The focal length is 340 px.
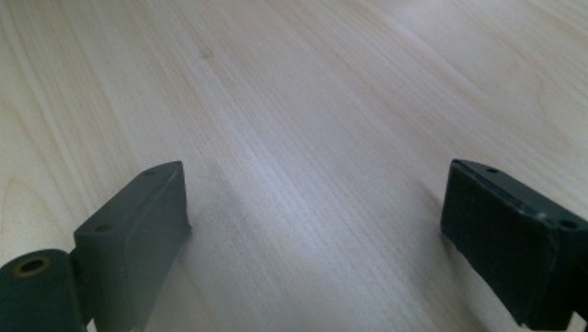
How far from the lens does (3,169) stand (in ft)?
0.364

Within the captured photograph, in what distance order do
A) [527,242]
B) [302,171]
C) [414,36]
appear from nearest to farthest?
[527,242] → [302,171] → [414,36]

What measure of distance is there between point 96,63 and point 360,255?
0.127 metres

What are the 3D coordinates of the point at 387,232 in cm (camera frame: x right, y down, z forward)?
(2.8, 2.0, 10.2)

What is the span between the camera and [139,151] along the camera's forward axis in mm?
114

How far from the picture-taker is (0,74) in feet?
0.431

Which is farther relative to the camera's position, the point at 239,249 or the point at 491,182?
the point at 239,249

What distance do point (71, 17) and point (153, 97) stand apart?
2.63 inches

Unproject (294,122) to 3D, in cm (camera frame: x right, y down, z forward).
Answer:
(0.0, -1.6, 12.1)

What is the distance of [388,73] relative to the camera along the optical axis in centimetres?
13.3

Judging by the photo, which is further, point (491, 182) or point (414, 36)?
point (414, 36)

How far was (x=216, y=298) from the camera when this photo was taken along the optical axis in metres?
0.092

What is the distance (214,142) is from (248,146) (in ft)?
0.040

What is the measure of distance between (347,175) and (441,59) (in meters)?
0.068

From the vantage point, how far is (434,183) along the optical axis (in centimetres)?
11.0

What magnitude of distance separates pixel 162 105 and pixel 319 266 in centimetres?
8.2

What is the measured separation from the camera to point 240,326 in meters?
0.089

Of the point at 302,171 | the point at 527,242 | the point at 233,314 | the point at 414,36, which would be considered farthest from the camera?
the point at 414,36

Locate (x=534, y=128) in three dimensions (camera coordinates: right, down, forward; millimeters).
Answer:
(86, -14, 120)

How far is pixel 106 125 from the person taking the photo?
12.0cm

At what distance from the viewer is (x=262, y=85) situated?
129mm

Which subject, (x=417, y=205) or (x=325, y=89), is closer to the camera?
(x=417, y=205)

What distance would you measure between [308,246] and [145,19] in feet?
0.407
